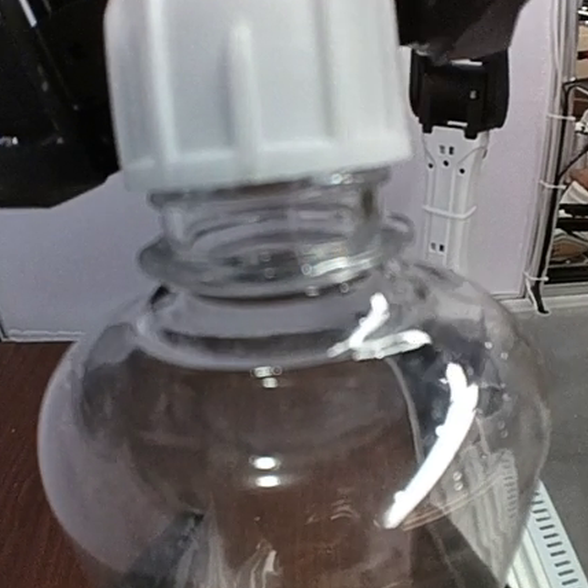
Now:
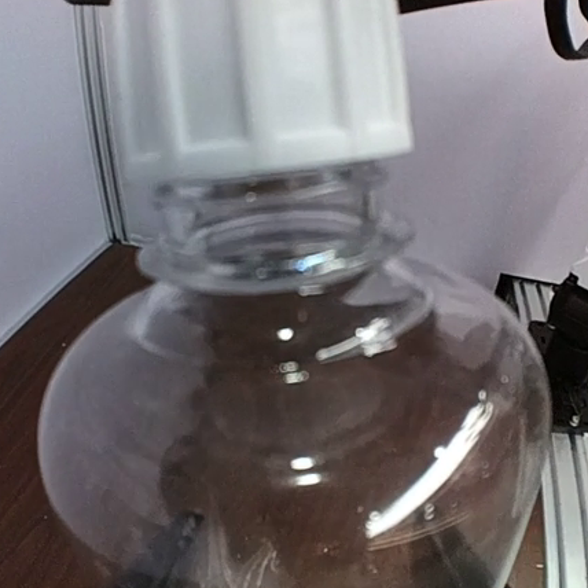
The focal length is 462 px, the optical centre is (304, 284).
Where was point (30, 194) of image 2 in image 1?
out of view
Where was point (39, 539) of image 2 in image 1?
out of view
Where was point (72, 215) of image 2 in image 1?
out of view
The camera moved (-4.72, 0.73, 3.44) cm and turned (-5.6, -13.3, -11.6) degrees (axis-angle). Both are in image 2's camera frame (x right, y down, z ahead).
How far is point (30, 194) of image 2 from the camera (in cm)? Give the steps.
Match in image 1: out of view, so can't triangulate
Depth by eye ≈ 61.7 cm
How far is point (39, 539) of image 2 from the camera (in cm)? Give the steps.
Match in image 1: out of view, so can't triangulate
Depth by eye ≈ 33.9 cm
